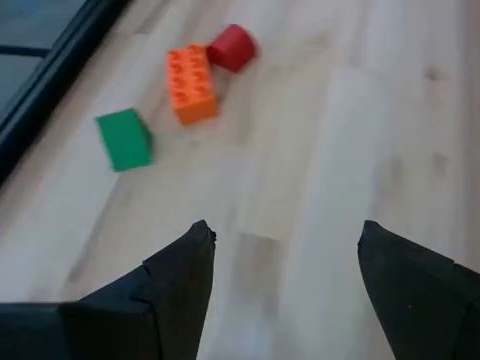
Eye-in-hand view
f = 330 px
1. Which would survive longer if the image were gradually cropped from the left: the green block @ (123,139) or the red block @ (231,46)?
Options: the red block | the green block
the red block
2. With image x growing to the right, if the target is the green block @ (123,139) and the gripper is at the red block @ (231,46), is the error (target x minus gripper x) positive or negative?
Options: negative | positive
negative
